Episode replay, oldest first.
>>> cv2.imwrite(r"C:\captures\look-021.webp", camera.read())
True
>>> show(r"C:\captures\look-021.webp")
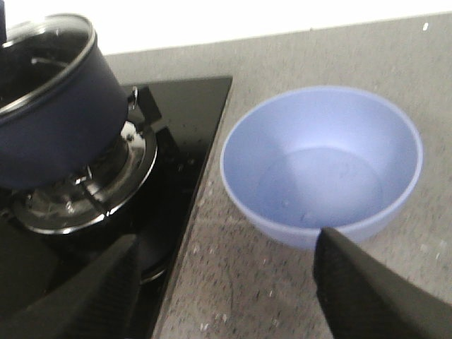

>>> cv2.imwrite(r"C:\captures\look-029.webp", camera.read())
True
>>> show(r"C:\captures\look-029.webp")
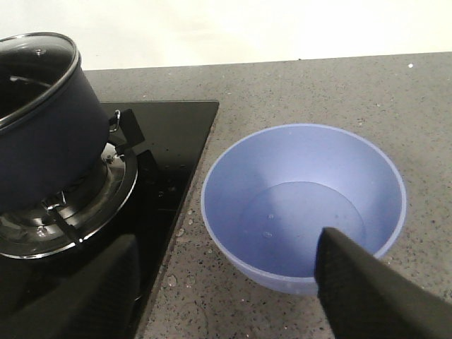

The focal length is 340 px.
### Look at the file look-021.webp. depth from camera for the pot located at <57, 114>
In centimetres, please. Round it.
28cm

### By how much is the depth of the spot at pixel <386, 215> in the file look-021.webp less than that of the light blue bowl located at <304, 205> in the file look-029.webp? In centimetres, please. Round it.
11cm

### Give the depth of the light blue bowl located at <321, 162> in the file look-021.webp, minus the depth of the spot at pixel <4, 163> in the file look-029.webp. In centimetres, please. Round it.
7cm

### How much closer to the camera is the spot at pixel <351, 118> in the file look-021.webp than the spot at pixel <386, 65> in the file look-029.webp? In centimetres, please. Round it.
16cm

